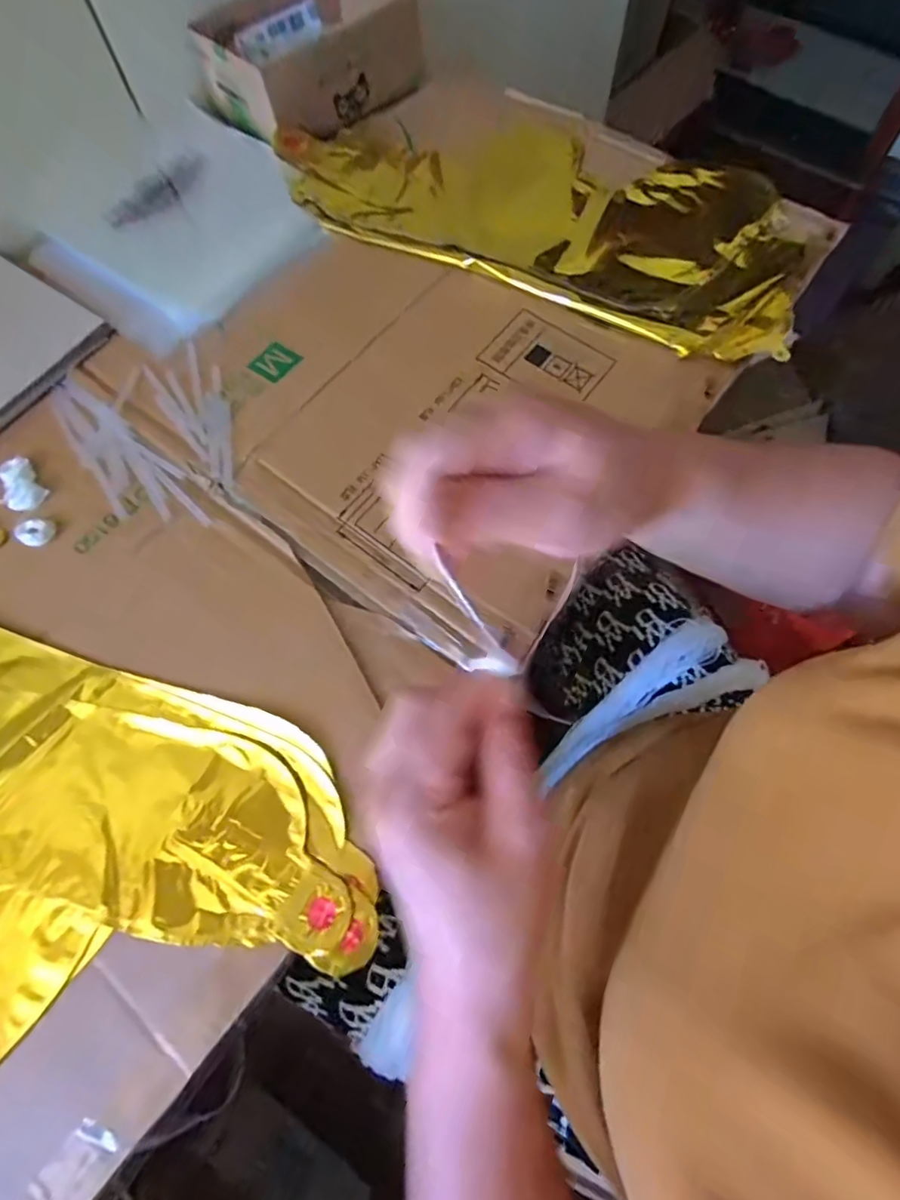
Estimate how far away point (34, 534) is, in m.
0.383
